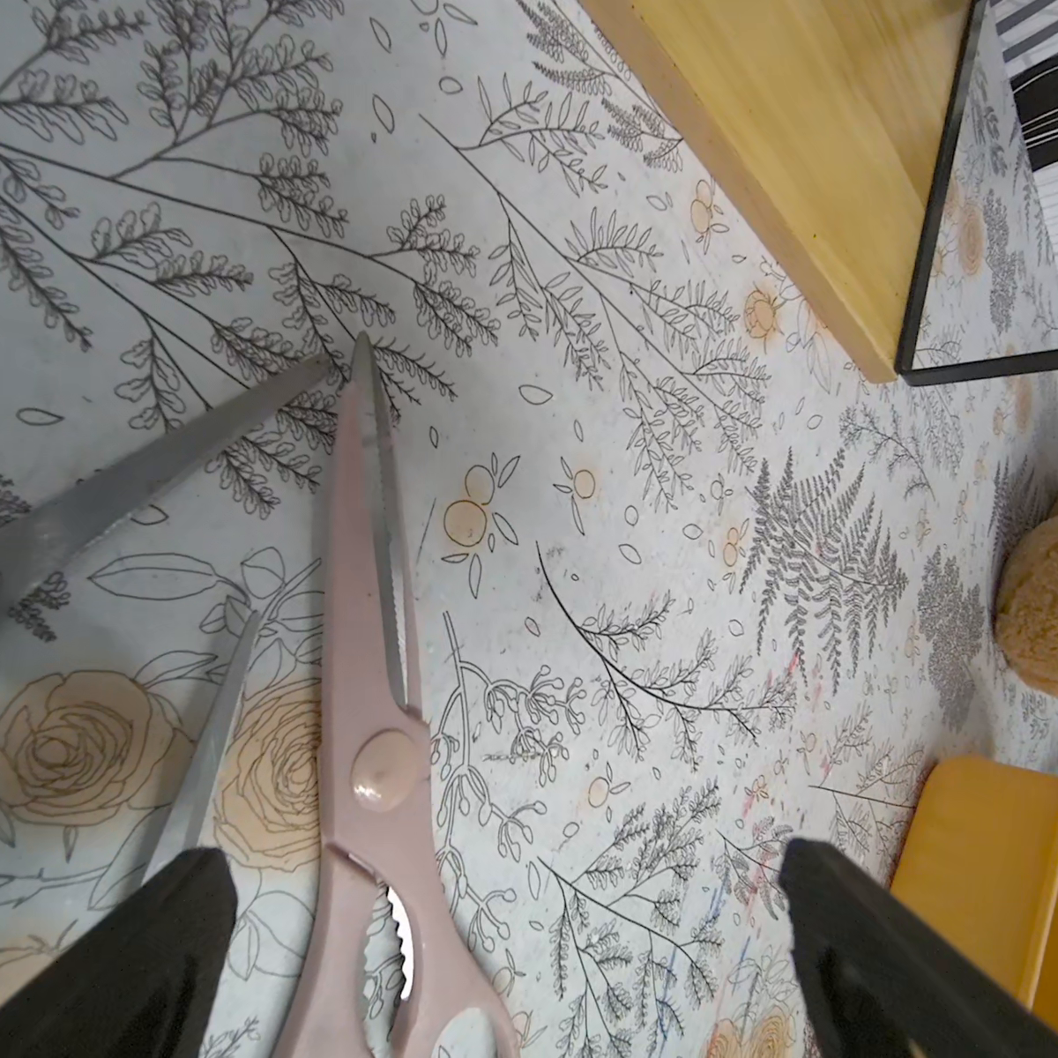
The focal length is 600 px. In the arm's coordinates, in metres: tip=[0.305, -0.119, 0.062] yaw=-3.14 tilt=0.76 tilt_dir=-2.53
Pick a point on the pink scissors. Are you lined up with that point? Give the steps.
Pink scissors: at (376, 736)
Going straight down, the gripper lands at: (373, 771)
Error right in the image ≈ 0.001 m
Error up in the image ≈ 0.007 m
Image right, in the arm's axes = (cos(yaw), sin(yaw)) = (cos(-3.14), sin(-3.14)) = (-1.000, -0.002)
Image up, in the arm's axes = (-sin(yaw), cos(yaw)) = (0.002, -1.000)
Move = error right × image right + error up × image up = 0.001 × (-1.000, -0.002) + 0.007 × (0.002, -1.000) = (-0.001, -0.007) m
Goal = tip + move = (0.305, -0.119) + (-0.001, -0.007) = (0.304, -0.126) m
Length of the move = √((-0.001)² + (-0.007)²) = 0.007 m
Lined up (within 0.02 m)? 0.007 < 0.02, so yes
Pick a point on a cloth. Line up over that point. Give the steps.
Cloth: at (5, 226)
Going straight down, the gripper lands at: (373, 771)
Error right in the image ≈ -0.058 m
Error up in the image ≈ 0.096 m
Image right, in the arm's axes = (cos(yaw), sin(yaw)) = (cos(-3.14), sin(-3.14)) = (-1.000, -0.002)
Image up, in the arm's axes = (-sin(yaw), cos(yaw)) = (0.002, -1.000)
Move = error right × image right + error up × image up = -0.058 × (-1.000, -0.002) + 0.096 × (0.002, -1.000) = (0.058, -0.096) m
Goal = tip + move = (0.305, -0.119) + (0.058, -0.096) = (0.363, -0.215) m
Length of the move = √(0.058² + (-0.096)²) = 0.112 m
Lined up already (within 0.02 m)? 0.112 ≥ 0.02, so no
